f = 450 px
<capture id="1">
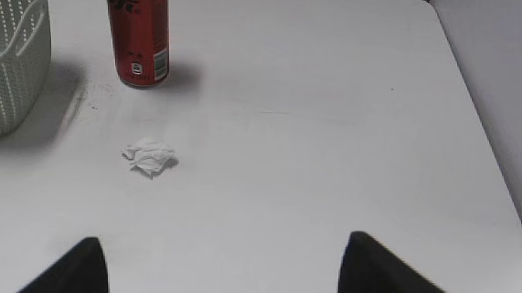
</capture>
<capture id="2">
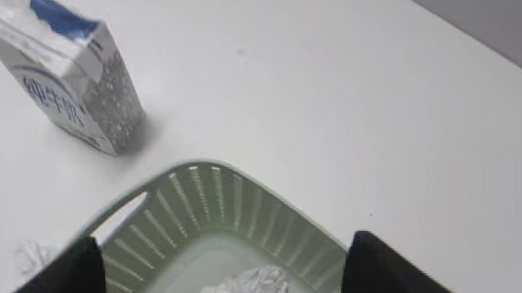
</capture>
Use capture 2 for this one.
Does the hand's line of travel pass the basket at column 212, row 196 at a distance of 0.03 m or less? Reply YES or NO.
NO
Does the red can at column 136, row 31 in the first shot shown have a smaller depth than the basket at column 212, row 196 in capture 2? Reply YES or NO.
NO
